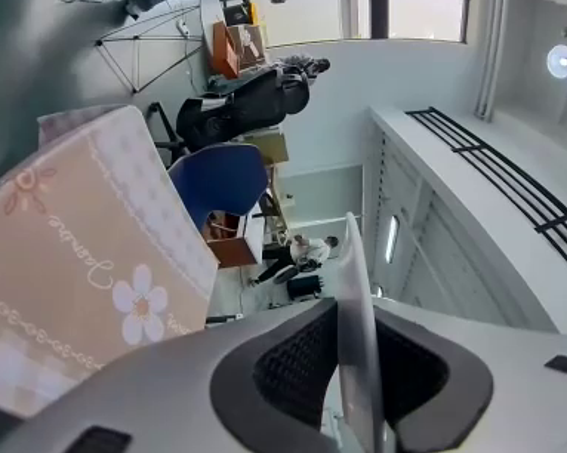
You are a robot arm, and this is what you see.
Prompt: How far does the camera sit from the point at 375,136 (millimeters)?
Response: That's 3599 mm.

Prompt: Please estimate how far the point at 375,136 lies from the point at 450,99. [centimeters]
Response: About 167 cm.

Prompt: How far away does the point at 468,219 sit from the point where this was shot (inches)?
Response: Close to 56 in.

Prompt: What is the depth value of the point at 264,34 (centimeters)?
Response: Roughly 248 cm.

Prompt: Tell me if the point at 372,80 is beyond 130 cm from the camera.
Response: Yes

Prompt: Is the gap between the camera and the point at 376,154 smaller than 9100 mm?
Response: Yes

